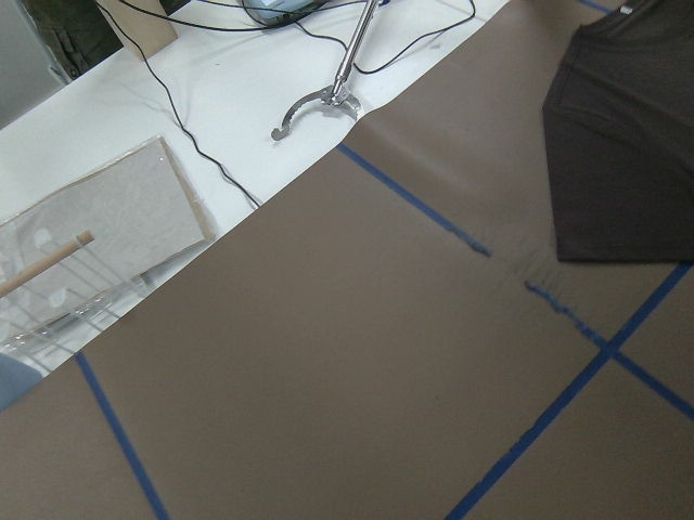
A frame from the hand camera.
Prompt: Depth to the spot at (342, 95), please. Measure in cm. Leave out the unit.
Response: 76.4

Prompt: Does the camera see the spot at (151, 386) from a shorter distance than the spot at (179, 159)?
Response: yes

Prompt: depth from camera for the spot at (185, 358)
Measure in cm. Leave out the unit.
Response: 51.3

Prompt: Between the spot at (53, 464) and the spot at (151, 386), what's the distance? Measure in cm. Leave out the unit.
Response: 11.4

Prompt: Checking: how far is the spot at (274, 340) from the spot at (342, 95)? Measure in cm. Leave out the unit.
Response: 42.7

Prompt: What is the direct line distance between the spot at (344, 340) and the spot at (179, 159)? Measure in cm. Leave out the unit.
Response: 46.7

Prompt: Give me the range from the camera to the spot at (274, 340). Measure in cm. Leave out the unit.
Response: 50.3

